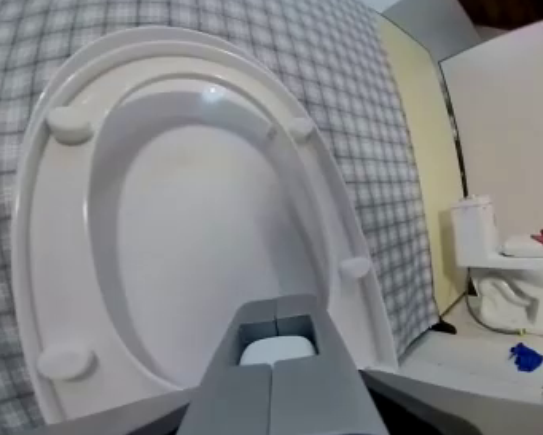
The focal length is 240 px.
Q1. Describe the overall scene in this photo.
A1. A large white oval toilet lid with rounded bumpers fills much of the view, with grey and white checked material around it. Grey gripper fingers reach in from the bottom edge. On the right are a pale yellow panel, some white objects and a small crumpled item on a light floor.

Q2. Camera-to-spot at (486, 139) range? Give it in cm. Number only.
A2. 123.7

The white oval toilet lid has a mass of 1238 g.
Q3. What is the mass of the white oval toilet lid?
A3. The white oval toilet lid has a mass of 1238 g.

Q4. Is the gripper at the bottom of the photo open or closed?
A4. The gripper is closed, with its grey fingers meeting.

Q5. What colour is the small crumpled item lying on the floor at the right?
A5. Bright blue

